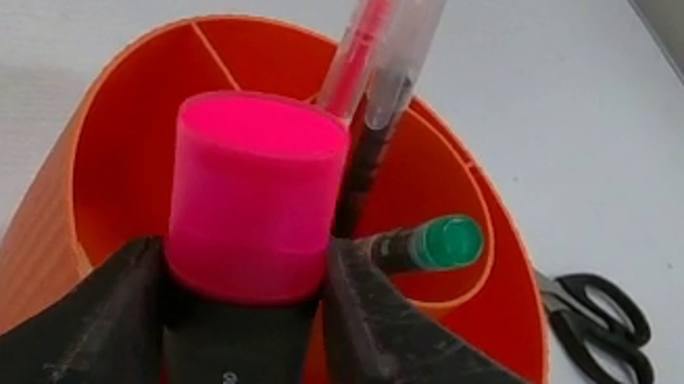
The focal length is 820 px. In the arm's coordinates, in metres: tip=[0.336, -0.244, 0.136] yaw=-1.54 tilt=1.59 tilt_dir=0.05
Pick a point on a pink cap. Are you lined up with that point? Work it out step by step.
Pink cap: at (261, 159)
Spot straight below the gripper: (242, 250)
Gap right in the image ≈ -0.013 m (measured parallel to the ground, though from here the point appears right of the landing spot)
Gap up in the image ≈ -0.007 m (measured parallel to the ground, though from here the point appears above the landing spot)
Image right, in the arm's axes = (cos(yaw), sin(yaw)) = (cos(-1.54), sin(-1.54)) = (0.031, -1.000)
Image up, in the arm's axes = (-sin(yaw), cos(yaw)) = (1.000, 0.031)
Move = gap right · image right + gap up · image up = -0.013 · (0.031, -1.000) + (-0.007) · (1.000, 0.031) = (-0.007, 0.013) m
New position = tip + move = (0.336, -0.244) + (-0.007, 0.013) = (0.329, -0.231) m
Length of the move = √((-0.007)² + 0.013²) = 0.015 m
Lined up (within 0.02 m)? 0.015 < 0.02, so yes
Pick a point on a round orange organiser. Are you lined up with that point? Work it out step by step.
Round orange organiser: at (99, 193)
Spot straight below the gripper: (242, 250)
Gap right in the image ≈ -0.001 m
Gap up in the image ≈ 0.081 m
Image right, in the arm's axes = (cos(yaw), sin(yaw)) = (cos(-1.54), sin(-1.54)) = (0.031, -1.000)
Image up, in the arm's axes = (-sin(yaw), cos(yaw)) = (1.000, 0.031)
Move = gap right · image right + gap up · image up = -0.001 · (0.031, -1.000) + 0.081 · (1.000, 0.031) = (0.081, 0.004) m
New position = tip + move = (0.336, -0.244) + (0.081, 0.004) = (0.417, -0.240) m
Length of the move = √(0.081² + 0.004²) = 0.081 m
Lined up (within 0.02 m)? 0.081 ≥ 0.02, so no
